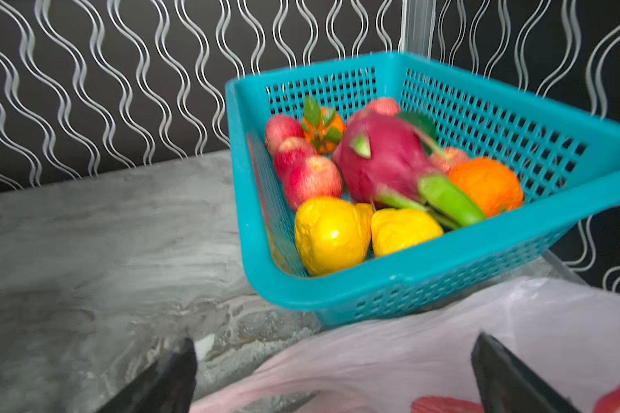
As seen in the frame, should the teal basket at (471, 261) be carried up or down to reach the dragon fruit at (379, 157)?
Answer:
up
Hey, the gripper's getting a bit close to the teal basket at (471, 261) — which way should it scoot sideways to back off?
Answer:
left
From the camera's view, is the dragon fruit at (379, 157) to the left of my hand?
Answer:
No
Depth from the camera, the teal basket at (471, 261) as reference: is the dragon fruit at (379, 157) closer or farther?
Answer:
farther
